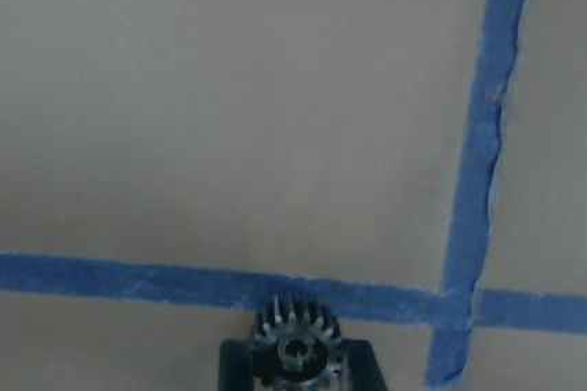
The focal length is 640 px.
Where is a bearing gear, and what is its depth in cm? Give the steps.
Position in the image: (294, 344)
Opposite edges: (252, 346), (341, 346)
Apparent size = 341 - 252 = 89 px
Physical size ≈ 2.1 cm
Depth = focal length × physical size / apparent size = 640 × 2.1 / 89 = 15.1 cm
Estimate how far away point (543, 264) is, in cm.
15.5
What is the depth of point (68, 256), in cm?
15.4
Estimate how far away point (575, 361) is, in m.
0.161
